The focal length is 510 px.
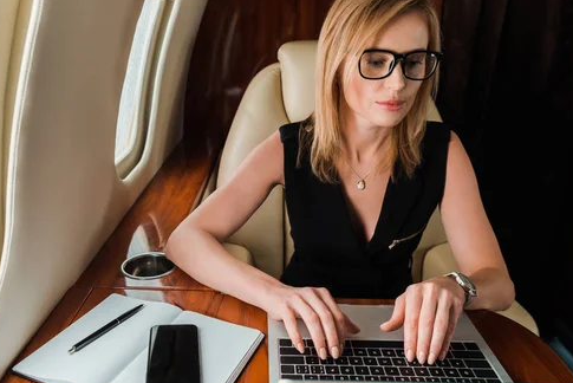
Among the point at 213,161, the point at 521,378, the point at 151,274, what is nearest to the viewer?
the point at 521,378

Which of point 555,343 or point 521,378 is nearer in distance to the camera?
point 521,378

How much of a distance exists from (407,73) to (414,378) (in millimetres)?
643

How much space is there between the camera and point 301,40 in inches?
74.9

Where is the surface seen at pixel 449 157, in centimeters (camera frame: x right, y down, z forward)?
(40, -8, 129)

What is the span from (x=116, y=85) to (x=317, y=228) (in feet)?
1.91

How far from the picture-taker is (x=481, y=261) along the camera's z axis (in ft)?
3.63

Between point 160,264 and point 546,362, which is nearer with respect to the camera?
point 546,362

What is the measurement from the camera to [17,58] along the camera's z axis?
2.63 ft

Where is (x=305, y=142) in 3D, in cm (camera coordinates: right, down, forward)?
(5, -12, 127)

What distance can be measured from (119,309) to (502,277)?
0.76 m

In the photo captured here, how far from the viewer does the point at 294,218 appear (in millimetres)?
1277

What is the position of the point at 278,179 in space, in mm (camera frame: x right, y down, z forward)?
(-21, -31, 1269)

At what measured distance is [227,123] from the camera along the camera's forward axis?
2.14 meters

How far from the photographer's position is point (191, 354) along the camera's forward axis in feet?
2.70

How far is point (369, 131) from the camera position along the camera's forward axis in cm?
128

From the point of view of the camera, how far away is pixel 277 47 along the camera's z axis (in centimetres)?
202

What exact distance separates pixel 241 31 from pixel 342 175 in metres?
0.98

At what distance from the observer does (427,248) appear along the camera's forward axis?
1.62 meters

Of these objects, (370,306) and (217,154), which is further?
(217,154)

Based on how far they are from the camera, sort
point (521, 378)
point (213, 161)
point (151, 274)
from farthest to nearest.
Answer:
1. point (213, 161)
2. point (151, 274)
3. point (521, 378)

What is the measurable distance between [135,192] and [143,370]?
0.84 m
